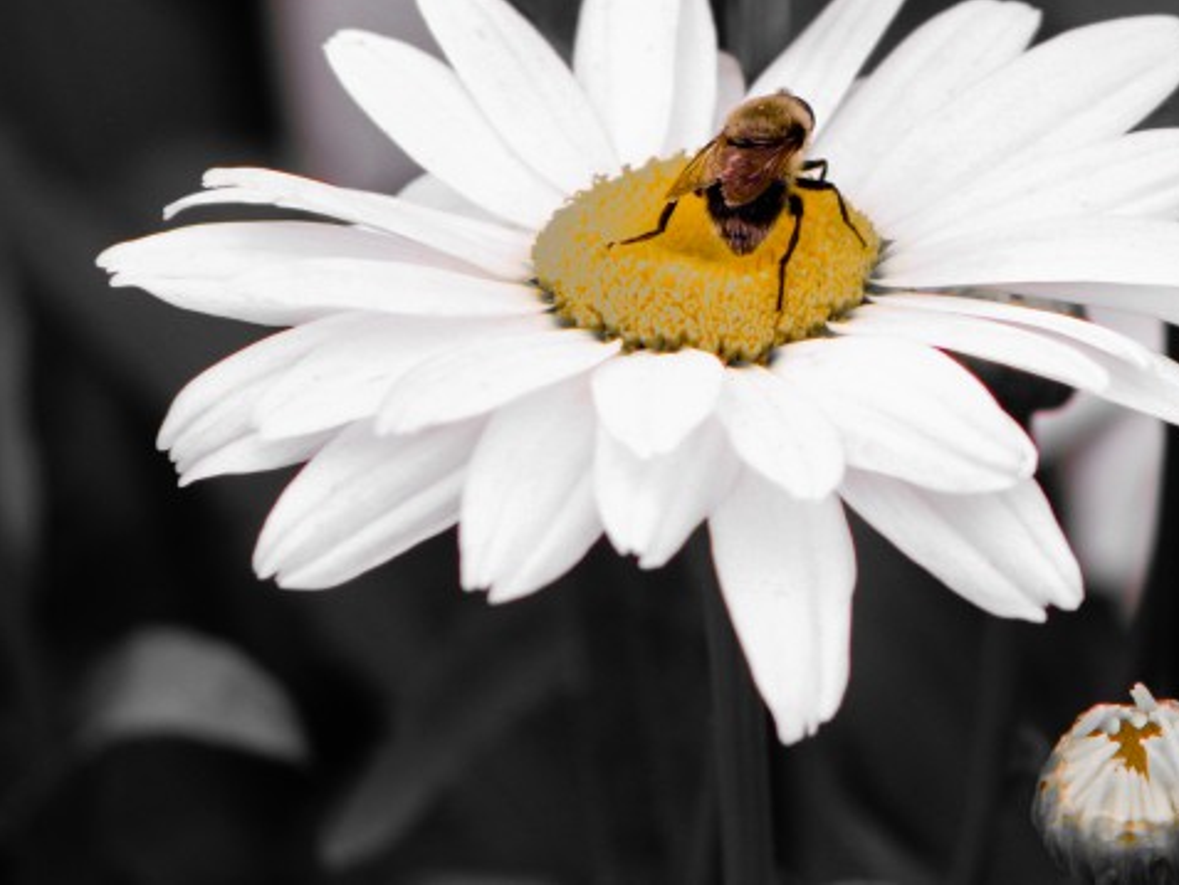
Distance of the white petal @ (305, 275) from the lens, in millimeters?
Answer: 230 mm
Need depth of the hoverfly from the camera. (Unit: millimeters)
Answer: 249 mm
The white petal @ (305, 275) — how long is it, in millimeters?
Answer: 29 mm
